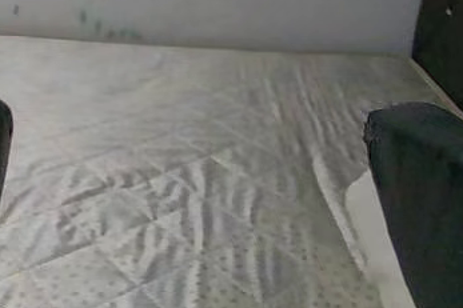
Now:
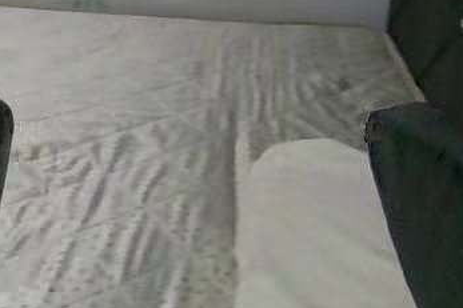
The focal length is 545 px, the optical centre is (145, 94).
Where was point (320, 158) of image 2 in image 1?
hidden
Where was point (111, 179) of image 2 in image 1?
[214, 203]
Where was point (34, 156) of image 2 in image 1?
[128, 184]
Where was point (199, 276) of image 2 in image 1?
[331, 292]
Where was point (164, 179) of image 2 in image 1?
[263, 202]
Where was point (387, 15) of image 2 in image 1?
[413, 44]
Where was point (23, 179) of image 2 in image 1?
[128, 206]
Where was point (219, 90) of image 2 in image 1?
[280, 116]
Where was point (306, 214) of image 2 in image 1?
hidden
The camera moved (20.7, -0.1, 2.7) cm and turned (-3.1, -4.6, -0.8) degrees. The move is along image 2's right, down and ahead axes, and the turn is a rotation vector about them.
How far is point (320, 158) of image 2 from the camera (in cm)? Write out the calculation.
Same point in image 1: hidden, so can't triangulate
Estimated depth ≈ 58.6 cm
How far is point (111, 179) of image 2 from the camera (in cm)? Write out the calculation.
Same point in image 1: (214, 203)
Lens distortion: small
Without the rotation = (214, 203) rotated by (3.1, 4.6, 0.8) degrees = (257, 175)
Shift in x = 257 - 111 = 146 px
Pixels from centre = 257 - 145 = 112 px
Depth = (focal length × move right - pixels from centre × move ahead) / shift = (545 × 20.7 - 112 × 2.7) / 146 = (11281.5 - 302.4) / 146 = 10979.1 / 146 = 75.2 cm
